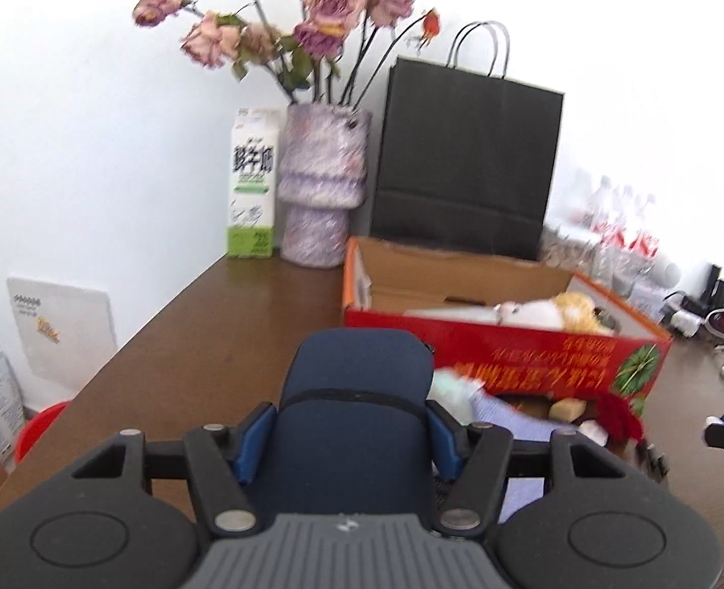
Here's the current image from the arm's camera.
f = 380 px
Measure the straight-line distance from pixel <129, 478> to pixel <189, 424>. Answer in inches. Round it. 8in
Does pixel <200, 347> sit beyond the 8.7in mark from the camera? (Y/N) Y
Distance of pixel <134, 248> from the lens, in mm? 693mm
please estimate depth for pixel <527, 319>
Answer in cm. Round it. 34cm
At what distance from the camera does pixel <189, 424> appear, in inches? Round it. 10in
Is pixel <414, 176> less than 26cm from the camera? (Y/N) N
